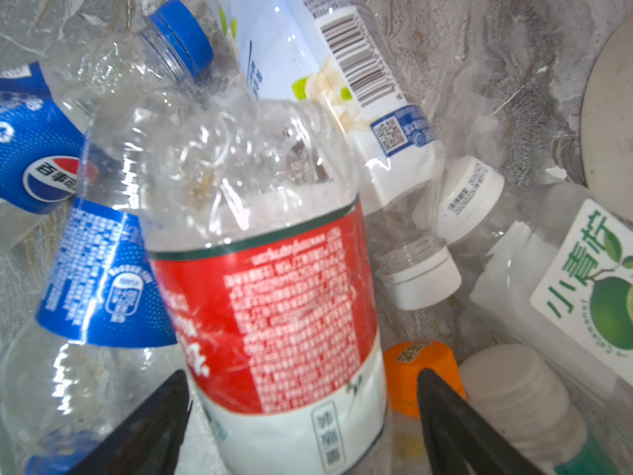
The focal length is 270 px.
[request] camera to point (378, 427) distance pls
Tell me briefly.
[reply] About 7.7 cm from the camera.
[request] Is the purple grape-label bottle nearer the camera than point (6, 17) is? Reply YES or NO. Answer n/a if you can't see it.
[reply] n/a
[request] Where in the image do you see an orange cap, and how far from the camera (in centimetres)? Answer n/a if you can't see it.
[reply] (408, 361), 11.0 cm
